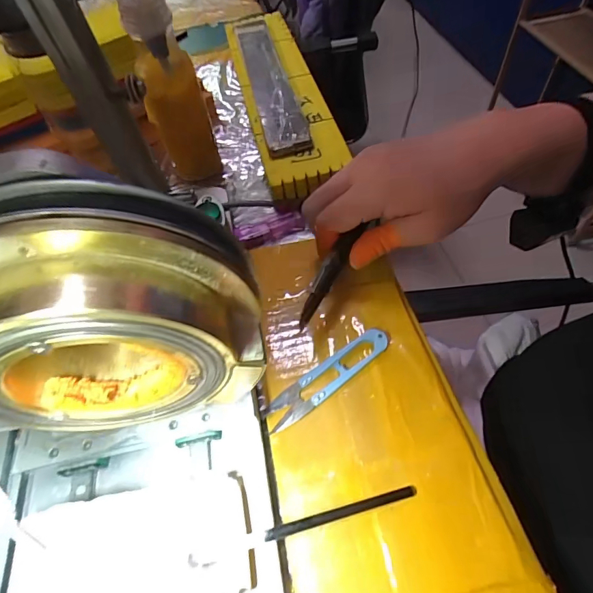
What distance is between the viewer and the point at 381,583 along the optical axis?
0.735 feet

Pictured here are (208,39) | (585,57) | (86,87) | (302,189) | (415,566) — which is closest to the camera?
(415,566)

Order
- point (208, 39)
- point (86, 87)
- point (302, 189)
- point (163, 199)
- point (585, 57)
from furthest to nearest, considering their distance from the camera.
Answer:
1. point (585, 57)
2. point (208, 39)
3. point (302, 189)
4. point (86, 87)
5. point (163, 199)

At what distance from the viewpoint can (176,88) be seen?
1.178 ft

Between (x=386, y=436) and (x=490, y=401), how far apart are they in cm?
16.6

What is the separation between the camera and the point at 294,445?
0.269m

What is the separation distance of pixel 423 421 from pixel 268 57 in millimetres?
456

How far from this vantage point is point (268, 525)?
22.9cm

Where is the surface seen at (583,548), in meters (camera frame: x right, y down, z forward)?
(0.195, 0.170, 0.281)

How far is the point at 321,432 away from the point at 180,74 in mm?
329

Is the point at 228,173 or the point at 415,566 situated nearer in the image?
the point at 415,566

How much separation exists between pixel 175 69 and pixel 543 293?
48.1 cm

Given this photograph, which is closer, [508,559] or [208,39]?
[508,559]

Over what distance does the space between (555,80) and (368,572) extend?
1.799 meters

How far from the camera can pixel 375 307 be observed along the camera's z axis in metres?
0.320

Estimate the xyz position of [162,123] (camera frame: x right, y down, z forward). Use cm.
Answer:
(-12.5, -16.2, 37.1)

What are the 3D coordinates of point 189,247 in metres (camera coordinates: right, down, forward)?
(-0.035, -0.016, 0.131)

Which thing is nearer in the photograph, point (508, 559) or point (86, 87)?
point (508, 559)

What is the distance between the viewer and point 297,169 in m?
0.372

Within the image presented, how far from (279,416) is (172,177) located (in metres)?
0.299

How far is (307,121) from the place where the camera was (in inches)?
16.01

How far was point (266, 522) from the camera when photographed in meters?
0.230

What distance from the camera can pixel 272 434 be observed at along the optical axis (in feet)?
0.898
